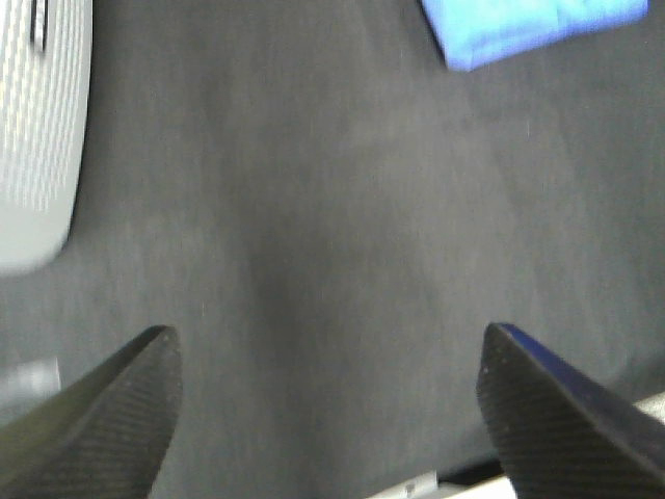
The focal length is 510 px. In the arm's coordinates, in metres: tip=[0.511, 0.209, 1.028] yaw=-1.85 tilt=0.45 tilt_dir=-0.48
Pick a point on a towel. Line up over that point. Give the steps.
Towel: at (530, 29)
Where the gripper would land: (286, 292)
Gap right in the image ≈ 0.203 m
Gap up in the image ≈ 0.228 m
Image right, in the arm's axes = (cos(yaw), sin(yaw)) = (cos(-1.85), sin(-1.85)) = (-0.276, -0.961)
Image up, in the arm's axes = (-sin(yaw), cos(yaw)) = (0.961, -0.276)
Move = gap right × image right + gap up × image up = 0.203 × (-0.276, -0.961) + 0.228 × (0.961, -0.276) = (0.163, -0.258) m
Target = tip + move = (0.511, 0.209) + (0.163, -0.258) = (0.674, -0.049) m
Length of the move = √(0.163² + (-0.258)²) = 0.305 m
Already lined up (within 0.02 m)? 0.305 ≥ 0.02, so no
